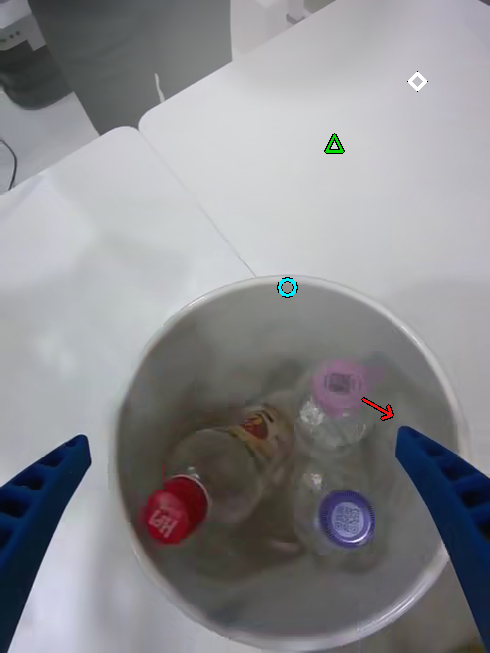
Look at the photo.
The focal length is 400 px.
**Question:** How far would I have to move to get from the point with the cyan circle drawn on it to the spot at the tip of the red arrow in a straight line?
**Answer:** roughly 12.6 cm

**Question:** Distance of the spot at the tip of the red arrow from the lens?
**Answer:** It's about 29.9 cm away.

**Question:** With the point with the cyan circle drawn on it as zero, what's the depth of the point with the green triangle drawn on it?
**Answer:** The point with the green triangle drawn on it is 33.4 cm farther back.

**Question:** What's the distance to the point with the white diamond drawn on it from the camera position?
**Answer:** Roughly 63.2 cm from the viewpoint.

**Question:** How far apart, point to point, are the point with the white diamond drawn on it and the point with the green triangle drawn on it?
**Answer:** The distance is about 18.2 cm.

